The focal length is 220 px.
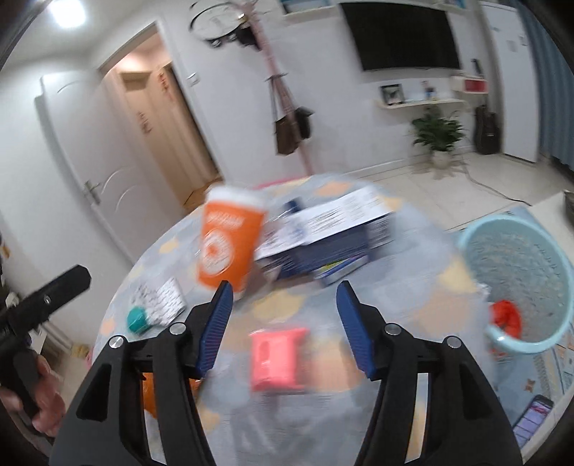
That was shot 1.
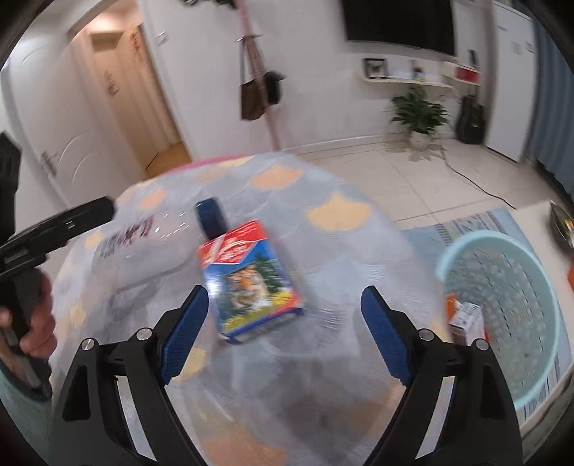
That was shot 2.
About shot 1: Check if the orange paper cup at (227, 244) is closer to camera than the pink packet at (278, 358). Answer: no
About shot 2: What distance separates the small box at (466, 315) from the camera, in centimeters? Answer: 25.2
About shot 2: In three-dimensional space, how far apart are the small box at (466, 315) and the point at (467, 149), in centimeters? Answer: 212.8
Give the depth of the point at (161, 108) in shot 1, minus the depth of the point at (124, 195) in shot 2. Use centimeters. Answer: 212.5
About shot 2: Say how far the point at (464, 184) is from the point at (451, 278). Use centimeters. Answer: 144.0
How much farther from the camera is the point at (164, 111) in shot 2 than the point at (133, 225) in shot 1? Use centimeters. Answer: 90.2
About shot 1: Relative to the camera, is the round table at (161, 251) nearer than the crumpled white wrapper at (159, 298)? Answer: no
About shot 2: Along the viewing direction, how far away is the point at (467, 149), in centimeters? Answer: 148.2
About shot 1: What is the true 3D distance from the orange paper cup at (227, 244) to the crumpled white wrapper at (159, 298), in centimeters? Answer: 16.6
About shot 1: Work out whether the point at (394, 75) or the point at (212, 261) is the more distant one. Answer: point at (394, 75)
